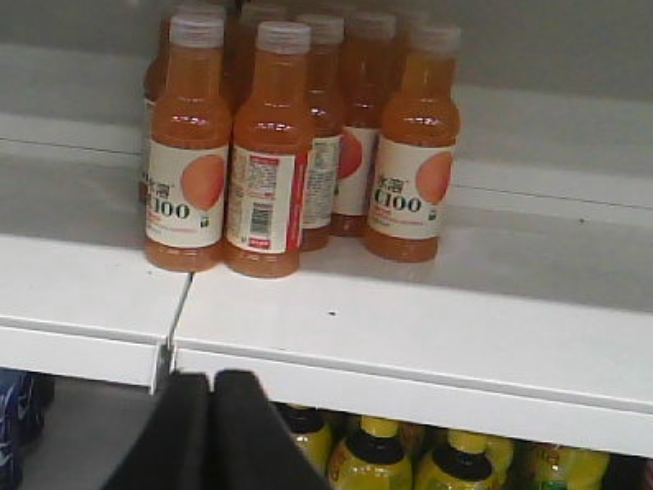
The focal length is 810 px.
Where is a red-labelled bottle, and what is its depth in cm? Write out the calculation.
Position in the image: (273, 122)
Endpoints: (257, 275), (286, 21)
Apparent size = √((286 − 257)² + (275 − 21)²) = 256 px
Physical size ≈ 19.7 cm
Distance = focal length × physical size / apparent size = 810 × 19.7 / 256 = 62.3 cm
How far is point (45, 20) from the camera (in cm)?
83.5
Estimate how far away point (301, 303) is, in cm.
61.9
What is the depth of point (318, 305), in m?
0.621
